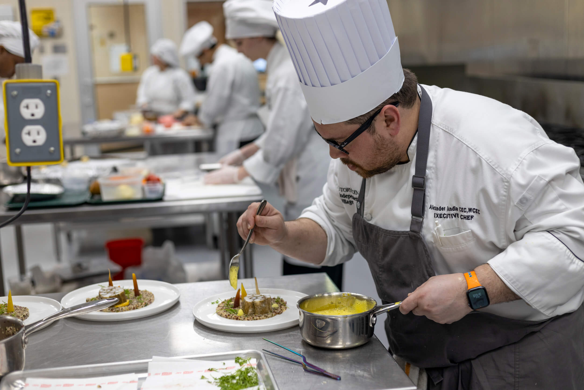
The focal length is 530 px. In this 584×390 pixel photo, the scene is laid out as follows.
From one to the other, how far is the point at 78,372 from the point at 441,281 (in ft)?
2.49

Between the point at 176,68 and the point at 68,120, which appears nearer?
the point at 176,68

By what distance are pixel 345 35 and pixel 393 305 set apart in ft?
1.97

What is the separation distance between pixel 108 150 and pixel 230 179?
19.5 ft

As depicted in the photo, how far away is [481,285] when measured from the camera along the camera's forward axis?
1146 mm

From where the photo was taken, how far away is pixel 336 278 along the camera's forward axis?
266 centimetres

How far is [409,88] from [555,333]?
2.24 ft

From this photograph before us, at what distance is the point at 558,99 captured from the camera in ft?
8.41

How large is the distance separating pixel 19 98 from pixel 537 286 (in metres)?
1.24

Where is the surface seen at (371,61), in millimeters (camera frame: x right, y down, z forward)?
(183, -307, 1224)

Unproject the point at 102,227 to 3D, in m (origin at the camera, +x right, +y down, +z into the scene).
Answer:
(-1.64, 0.28, 4.61)

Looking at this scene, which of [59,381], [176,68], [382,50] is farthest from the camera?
[176,68]

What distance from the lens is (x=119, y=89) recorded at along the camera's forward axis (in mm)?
8422

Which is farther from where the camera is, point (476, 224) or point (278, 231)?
point (278, 231)

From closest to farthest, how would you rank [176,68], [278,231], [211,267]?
1. [278,231]
2. [211,267]
3. [176,68]

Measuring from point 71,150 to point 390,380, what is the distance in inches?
180

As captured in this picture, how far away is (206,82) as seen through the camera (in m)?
6.93

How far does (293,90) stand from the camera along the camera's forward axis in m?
2.72

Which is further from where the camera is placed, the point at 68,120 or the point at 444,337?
the point at 68,120

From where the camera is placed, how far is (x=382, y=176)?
1.39m

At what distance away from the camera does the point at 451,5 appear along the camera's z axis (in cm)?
368

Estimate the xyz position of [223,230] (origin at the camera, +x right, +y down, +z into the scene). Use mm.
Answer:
(-407, 211, 3180)

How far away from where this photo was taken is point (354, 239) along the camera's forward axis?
1.54 meters
